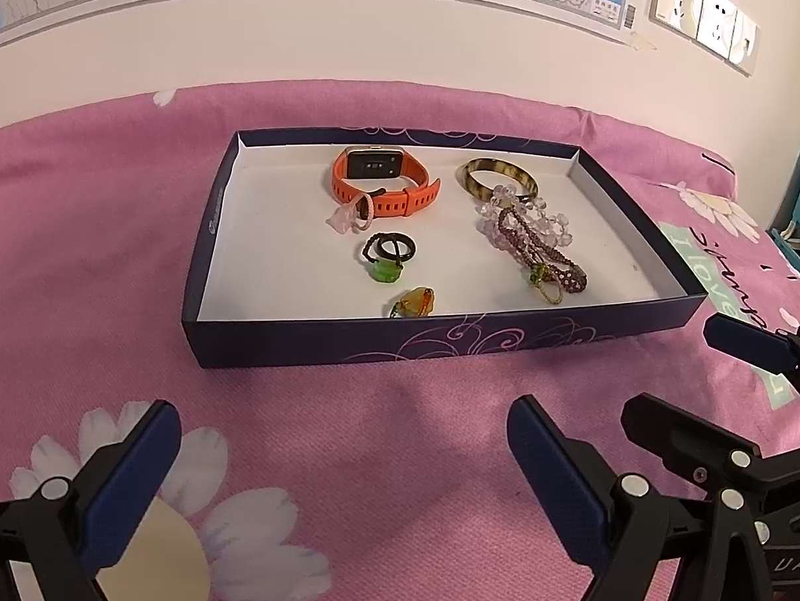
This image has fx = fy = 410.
Estimate the width of the orange watch at (358,163): is it below 1 inch? Format: JSON
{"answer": false}
Up or down in the image: which way must the orange watch at (358,163) move to reach the shallow dark blue box at (271,274)? Format: JSON
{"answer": "down"}
Looking at the picture, is the orange watch at (358,163) down or up from the green charm at (384,270)? Just say which. Format: JSON
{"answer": "up"}
camera fixed. does the shallow dark blue box at (271,274) move left or right to get centred horizontally? Format: JSON
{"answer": "right"}
